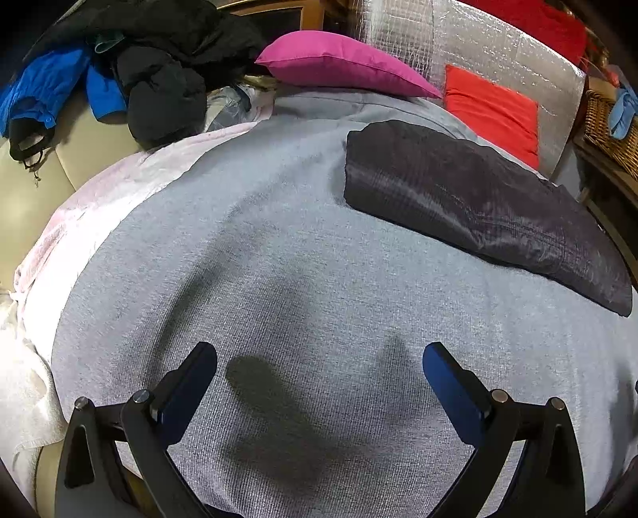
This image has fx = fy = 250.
* **camera-to-point x=198, y=210 distance:** 0.214 m
* **the grey cover near x=279, y=259/point x=226, y=351 farther from lens:** The grey cover near x=279, y=259
* **point x=457, y=436 z distance from camera:** 0.097 m
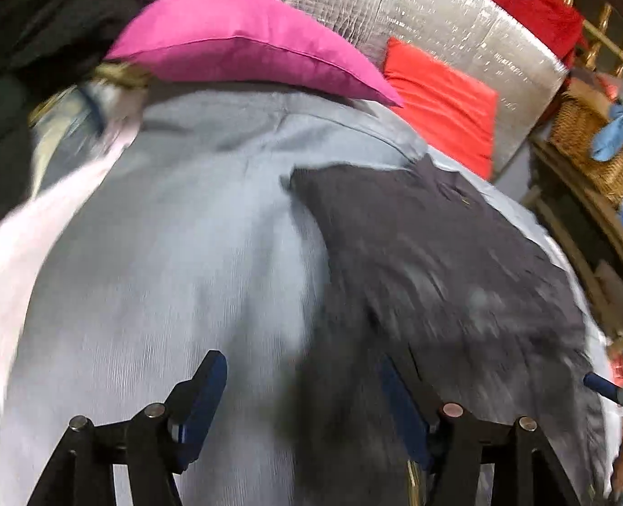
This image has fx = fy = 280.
* **camera-to-point x=261, y=185 distance:** 0.290 m
* **point x=270, y=84/point x=177, y=340 farther from lens:** Point x=270, y=84
* **the grey cover near x=176, y=253 z distance from camera:** 0.206 m
